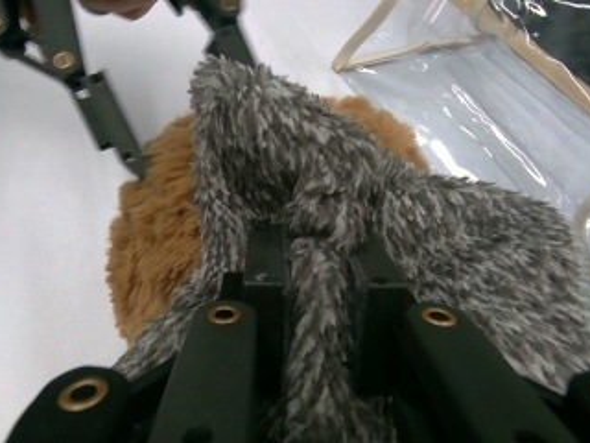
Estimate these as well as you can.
the spot at pixel column 102, row 91 camera distance: 0.13 m.
estimated depth of the grey cloth near column 310, row 167: 0.10 m.
viewer distance to the brown fur near column 155, row 242: 0.14 m.
direct distance the grey cloth near column 310, row 167–the brown fur near column 155, row 242: 0.08 m.
the spot at pixel column 439, row 257 range from camera: 0.10 m.
farther one between the spot at pixel column 319, row 340 and the spot at pixel column 542, row 277: The spot at pixel column 542, row 277.
sensor-to-spot at pixel column 253, row 159 distance: 0.10 m.
